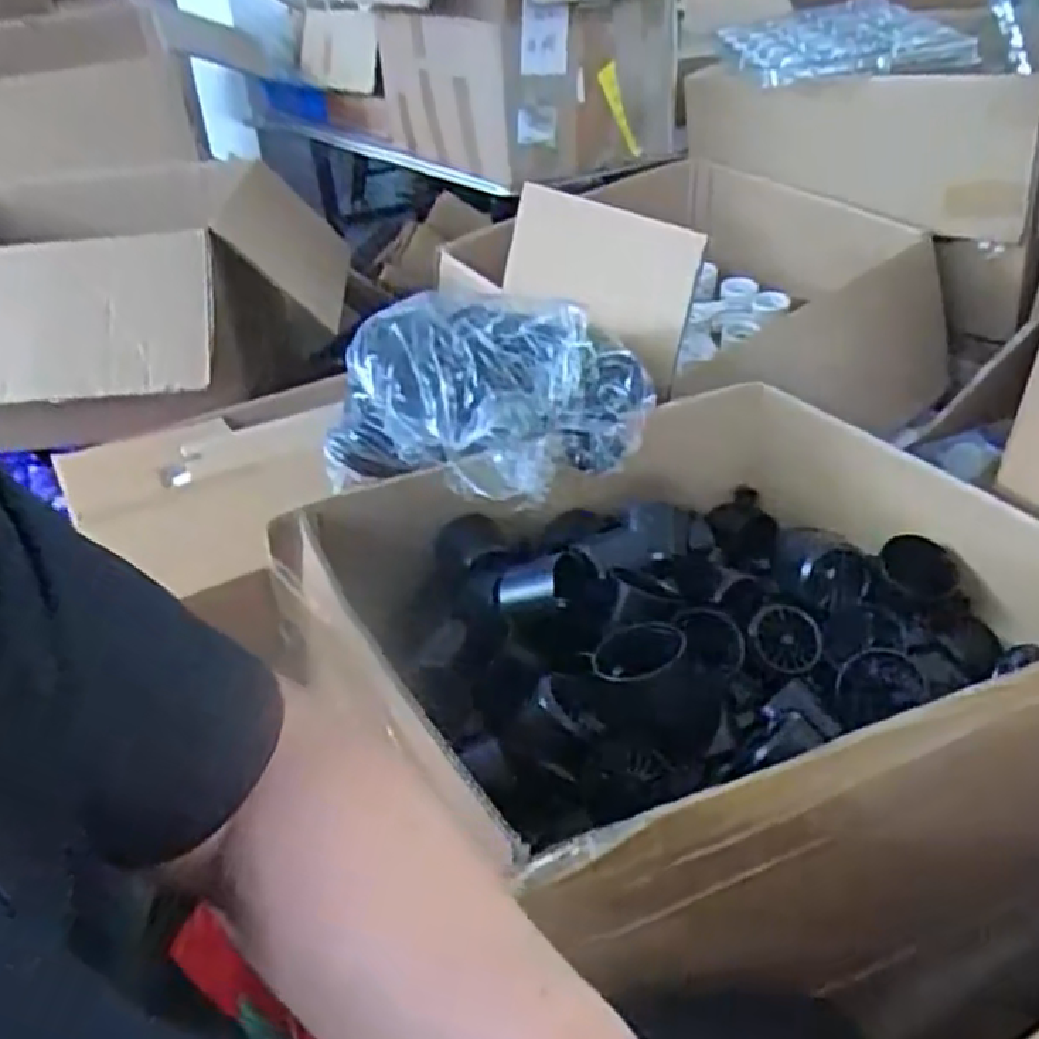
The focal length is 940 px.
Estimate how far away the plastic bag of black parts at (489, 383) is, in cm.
82.8
